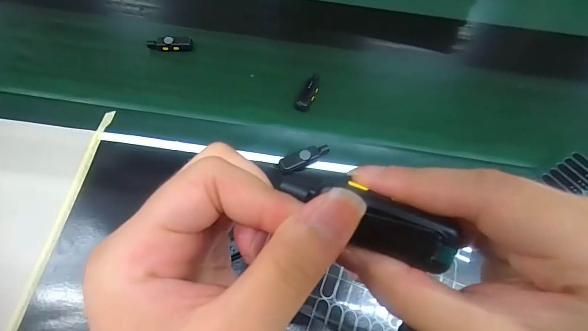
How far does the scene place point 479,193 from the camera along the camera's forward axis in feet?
0.28

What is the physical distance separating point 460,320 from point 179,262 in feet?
0.27

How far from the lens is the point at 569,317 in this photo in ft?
0.27

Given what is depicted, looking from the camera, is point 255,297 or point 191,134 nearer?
point 255,297

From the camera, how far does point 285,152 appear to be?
1.143ft

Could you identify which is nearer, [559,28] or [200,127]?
[200,127]

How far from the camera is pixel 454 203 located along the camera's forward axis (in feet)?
0.29

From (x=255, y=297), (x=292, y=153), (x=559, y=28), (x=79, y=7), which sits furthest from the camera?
(x=559, y=28)

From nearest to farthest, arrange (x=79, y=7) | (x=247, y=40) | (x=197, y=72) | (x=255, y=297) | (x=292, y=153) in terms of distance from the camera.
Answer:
(x=255, y=297), (x=292, y=153), (x=197, y=72), (x=247, y=40), (x=79, y=7)

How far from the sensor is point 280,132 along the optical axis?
1.202 feet

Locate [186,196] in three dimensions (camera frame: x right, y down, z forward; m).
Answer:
(-0.030, 0.009, 0.089)

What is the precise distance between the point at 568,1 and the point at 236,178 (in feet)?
6.23

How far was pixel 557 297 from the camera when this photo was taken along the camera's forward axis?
83 millimetres

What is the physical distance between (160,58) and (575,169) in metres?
0.53

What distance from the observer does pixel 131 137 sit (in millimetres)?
344

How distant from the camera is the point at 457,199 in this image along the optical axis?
8.7cm

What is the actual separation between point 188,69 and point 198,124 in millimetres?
103

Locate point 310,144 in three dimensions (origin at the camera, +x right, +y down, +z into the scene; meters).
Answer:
(0.019, -0.023, 0.354)

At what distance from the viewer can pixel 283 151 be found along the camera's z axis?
1.144 ft

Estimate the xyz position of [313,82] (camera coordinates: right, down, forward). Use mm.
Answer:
(25, -106, 404)

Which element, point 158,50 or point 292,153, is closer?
point 292,153

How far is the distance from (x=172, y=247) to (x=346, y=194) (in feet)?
0.16
